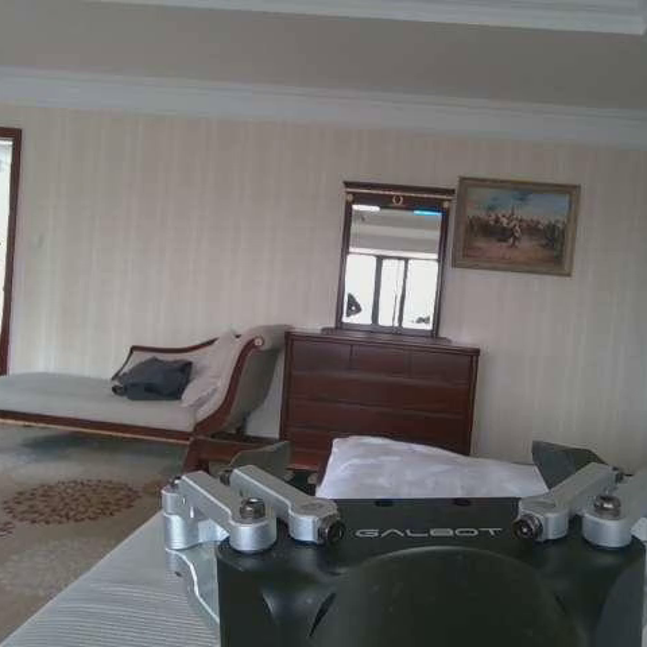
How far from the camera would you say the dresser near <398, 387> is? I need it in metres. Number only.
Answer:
3.163
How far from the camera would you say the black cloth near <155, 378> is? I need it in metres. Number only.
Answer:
3.117
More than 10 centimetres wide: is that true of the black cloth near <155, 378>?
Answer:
yes
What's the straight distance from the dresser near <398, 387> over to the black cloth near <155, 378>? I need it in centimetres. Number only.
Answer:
142.9
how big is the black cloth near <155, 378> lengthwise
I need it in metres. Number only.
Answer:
0.420
